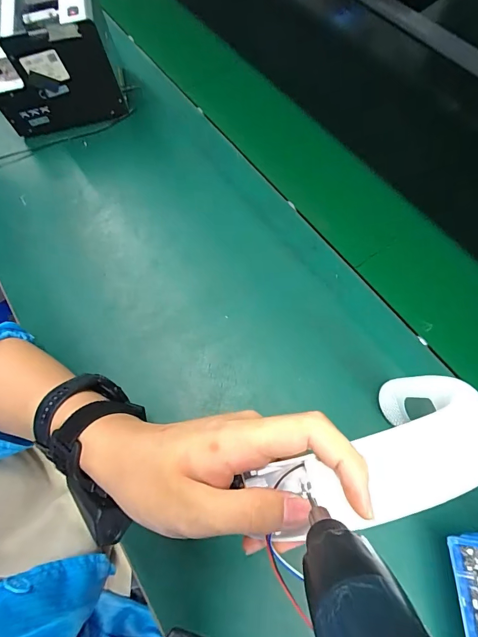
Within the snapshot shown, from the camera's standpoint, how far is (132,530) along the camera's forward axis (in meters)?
0.375

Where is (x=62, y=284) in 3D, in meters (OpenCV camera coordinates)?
(-0.245, -0.048, 0.485)

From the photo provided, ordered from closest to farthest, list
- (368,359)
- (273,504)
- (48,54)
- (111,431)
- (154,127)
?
(273,504), (111,431), (368,359), (48,54), (154,127)

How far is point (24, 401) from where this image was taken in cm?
35.9

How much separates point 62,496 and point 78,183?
433 mm

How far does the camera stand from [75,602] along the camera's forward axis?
314 millimetres

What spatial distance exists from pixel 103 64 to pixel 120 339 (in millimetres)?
397

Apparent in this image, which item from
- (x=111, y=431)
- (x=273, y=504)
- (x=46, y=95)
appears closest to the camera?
(x=273, y=504)

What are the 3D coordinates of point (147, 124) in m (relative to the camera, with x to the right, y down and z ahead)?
(-0.155, -0.331, 0.585)

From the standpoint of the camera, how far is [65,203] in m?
0.537

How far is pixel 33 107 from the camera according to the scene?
1.715 ft

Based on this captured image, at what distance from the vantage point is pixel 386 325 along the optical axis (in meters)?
0.429

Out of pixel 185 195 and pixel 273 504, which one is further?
pixel 185 195

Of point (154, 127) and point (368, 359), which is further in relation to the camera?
point (154, 127)

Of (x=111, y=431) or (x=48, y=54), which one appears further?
(x=48, y=54)

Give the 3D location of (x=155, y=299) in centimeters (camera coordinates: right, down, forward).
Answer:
(-11.0, -2.6, 46.6)

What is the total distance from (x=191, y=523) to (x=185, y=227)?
41.1cm

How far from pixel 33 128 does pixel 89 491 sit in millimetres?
564

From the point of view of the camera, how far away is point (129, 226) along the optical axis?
20.22 inches

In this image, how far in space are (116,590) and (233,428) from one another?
36.8 centimetres

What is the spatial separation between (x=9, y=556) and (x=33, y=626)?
3.11 inches

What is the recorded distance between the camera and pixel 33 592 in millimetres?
280

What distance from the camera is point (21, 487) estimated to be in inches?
14.28
